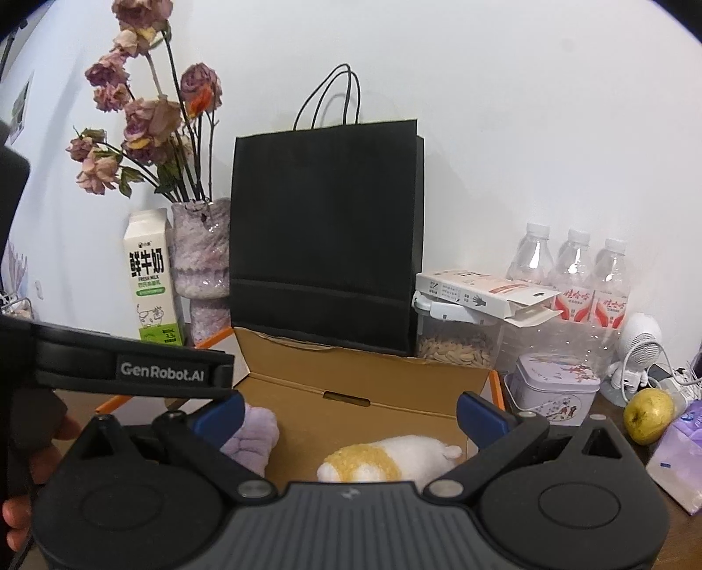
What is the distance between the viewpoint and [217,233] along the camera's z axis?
1.400 ft

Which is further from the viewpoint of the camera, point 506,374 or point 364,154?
point 506,374

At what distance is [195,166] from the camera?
0.371m

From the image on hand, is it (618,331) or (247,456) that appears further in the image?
(618,331)

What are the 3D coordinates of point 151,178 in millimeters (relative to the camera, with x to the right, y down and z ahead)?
(-329, -225, 427)

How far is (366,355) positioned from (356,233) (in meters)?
0.137

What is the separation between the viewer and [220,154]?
50.1 centimetres

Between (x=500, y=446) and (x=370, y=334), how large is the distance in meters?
0.320

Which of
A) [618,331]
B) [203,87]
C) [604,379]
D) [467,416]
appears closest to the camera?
[467,416]

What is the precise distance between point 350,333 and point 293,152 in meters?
0.233

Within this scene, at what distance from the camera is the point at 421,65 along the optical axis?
360mm

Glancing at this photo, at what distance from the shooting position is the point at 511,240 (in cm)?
40.8

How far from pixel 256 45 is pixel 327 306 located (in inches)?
19.24

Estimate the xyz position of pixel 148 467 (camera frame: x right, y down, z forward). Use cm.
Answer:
(-4.4, 3.3, 5.5)

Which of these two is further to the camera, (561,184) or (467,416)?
(561,184)

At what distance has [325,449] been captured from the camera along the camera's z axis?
309mm

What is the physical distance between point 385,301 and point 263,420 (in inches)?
7.33

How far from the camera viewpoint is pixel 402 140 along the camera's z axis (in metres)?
0.302

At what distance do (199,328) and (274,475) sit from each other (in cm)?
30.0

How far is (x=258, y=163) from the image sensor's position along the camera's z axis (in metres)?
0.376

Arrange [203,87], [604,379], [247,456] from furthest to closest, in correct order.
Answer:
[604,379]
[203,87]
[247,456]

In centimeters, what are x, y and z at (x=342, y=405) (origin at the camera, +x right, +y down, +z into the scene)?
(-1.2, 10.6, 37.8)

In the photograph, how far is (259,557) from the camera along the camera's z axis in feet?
0.124
